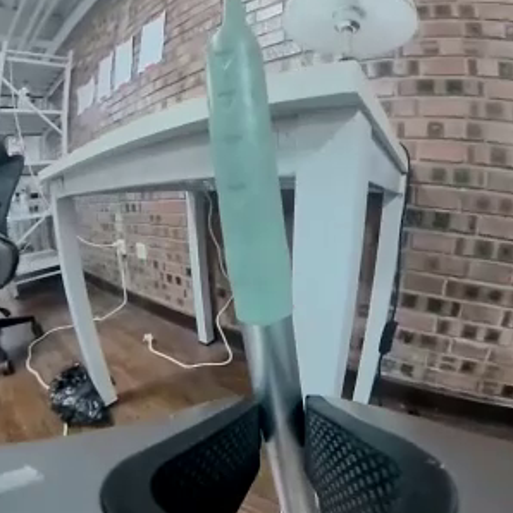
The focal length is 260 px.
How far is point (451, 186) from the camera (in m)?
0.599
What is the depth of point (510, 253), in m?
0.557
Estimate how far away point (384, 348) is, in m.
0.436
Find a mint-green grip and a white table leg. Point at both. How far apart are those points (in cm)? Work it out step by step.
Mint-green grip: pixel (241, 143), depth ≈ 8.5 cm
White table leg: pixel (66, 222), depth ≈ 56.9 cm
Difference in the image plane ≈ 57.8 cm
Depth difference = 56.9 - 8.5 = 48.4 cm
Total distance = sqrt(difference in the image plane^2 + depth difference^2) = sqrt(57.8^2 + 48.4^2) = 75.4 cm
